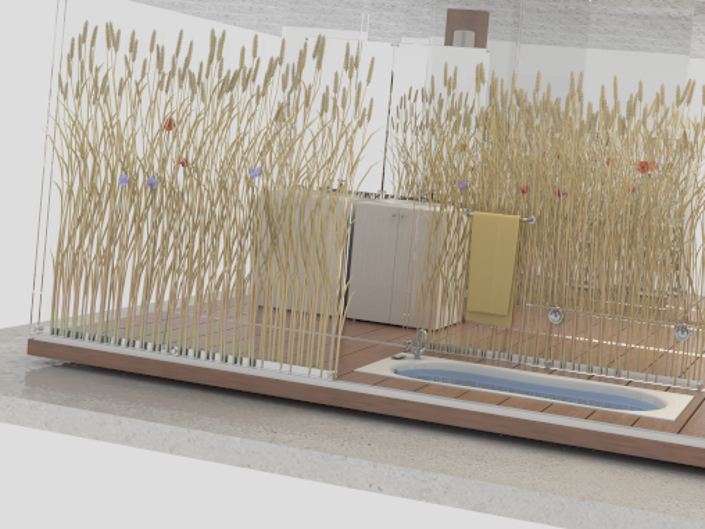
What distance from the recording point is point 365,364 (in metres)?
6.81

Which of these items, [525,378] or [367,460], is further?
[525,378]

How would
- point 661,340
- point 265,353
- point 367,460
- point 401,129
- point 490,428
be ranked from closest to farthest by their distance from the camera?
point 367,460, point 490,428, point 265,353, point 661,340, point 401,129

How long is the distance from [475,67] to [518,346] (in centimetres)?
165

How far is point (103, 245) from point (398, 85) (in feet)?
9.12

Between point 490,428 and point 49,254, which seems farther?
point 49,254

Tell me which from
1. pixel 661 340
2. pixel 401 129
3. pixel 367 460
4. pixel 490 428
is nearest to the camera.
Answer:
pixel 367 460

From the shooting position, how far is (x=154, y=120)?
21.6ft

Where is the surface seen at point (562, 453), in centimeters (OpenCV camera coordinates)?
(100, 89, 584)

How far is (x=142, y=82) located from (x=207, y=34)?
0.46 metres

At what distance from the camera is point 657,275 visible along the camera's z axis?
6.81m

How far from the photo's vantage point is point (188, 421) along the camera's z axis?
5.96 metres

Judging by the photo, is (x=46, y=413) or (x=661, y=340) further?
(x=661, y=340)

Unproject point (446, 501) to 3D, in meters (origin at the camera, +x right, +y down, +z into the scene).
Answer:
(0.40, 1.01, 5.34)

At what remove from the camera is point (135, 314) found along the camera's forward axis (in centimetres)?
671

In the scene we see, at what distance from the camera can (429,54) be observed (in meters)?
7.27

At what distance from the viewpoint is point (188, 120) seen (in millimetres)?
6510

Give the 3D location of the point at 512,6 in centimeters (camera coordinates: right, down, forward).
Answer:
(93, -150, 704)

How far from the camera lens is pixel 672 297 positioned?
679 cm

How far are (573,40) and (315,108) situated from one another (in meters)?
1.69

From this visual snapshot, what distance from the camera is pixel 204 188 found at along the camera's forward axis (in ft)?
21.3

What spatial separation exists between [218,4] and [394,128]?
254cm

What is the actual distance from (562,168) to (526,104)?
431 millimetres
